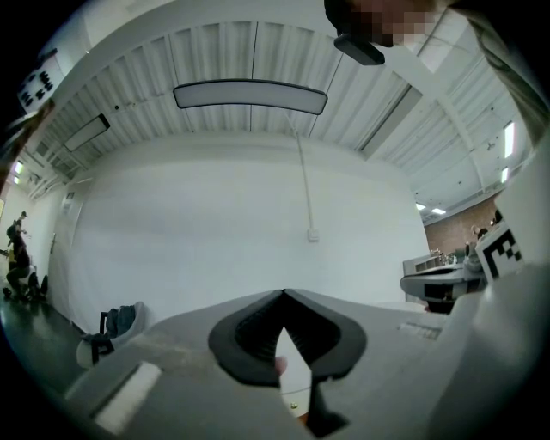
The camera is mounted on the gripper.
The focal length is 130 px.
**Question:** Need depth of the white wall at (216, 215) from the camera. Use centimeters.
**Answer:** 90.5

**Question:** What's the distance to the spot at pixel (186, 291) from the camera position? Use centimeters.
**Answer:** 70.0

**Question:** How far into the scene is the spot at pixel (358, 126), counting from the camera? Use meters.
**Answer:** 1.162

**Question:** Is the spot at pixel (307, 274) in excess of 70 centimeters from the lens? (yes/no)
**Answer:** yes

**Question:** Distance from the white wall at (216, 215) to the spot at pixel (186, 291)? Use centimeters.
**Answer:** 57.8

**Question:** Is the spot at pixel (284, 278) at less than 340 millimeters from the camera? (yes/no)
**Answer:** no

